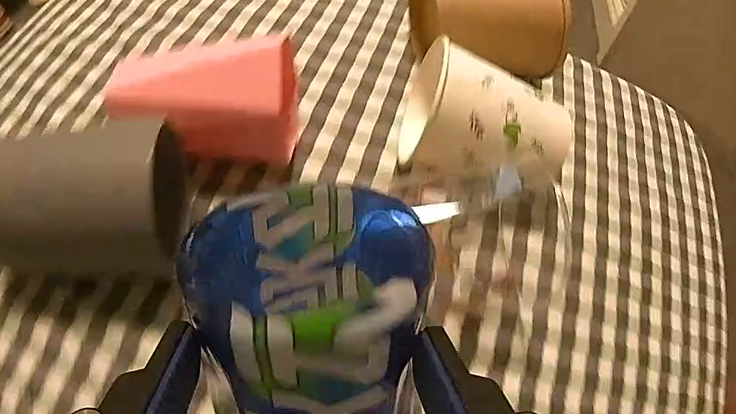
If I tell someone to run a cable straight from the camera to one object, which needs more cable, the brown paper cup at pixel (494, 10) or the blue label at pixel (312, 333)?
the brown paper cup

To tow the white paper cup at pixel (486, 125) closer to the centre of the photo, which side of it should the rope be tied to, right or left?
left

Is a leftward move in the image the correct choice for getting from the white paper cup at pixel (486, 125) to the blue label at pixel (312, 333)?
yes

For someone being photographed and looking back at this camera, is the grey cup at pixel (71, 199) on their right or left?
right

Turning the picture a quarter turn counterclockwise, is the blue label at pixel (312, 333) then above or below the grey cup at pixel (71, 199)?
above

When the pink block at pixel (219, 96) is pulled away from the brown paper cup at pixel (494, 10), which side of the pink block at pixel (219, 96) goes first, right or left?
left

